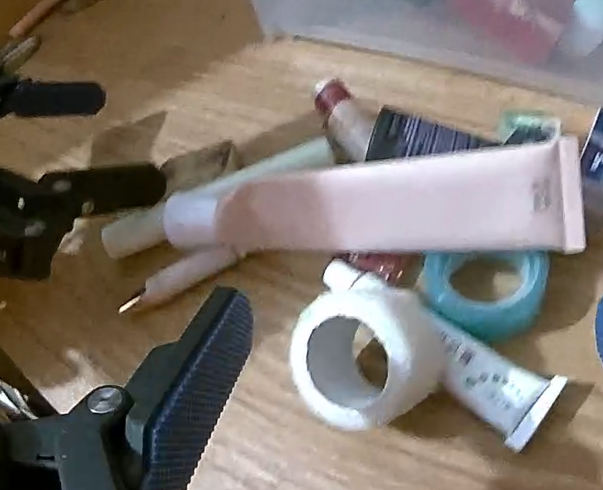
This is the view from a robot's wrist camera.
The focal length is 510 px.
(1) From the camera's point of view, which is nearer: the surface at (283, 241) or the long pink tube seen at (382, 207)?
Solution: the long pink tube seen at (382, 207)
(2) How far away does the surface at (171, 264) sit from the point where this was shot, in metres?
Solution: 0.21 metres
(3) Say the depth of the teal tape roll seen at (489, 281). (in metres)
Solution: 0.17 metres
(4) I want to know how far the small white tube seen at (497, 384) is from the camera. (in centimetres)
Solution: 14 centimetres
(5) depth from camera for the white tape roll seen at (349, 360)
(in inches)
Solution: 6 inches
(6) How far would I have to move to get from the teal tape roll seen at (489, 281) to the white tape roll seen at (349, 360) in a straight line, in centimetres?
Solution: 5 centimetres
